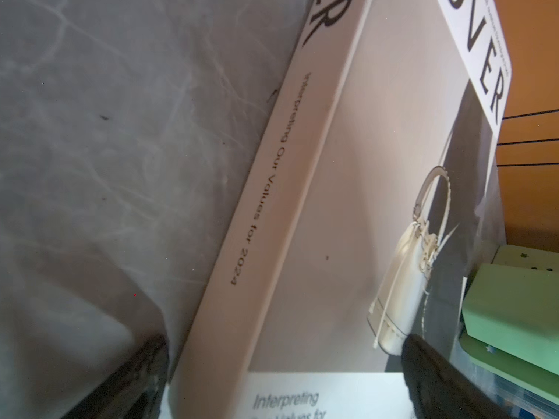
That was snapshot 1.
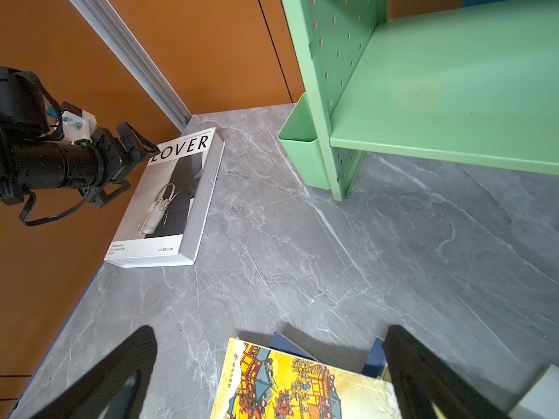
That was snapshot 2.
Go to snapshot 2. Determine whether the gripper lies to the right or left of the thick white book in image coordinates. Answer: right
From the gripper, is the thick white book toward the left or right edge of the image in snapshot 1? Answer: right
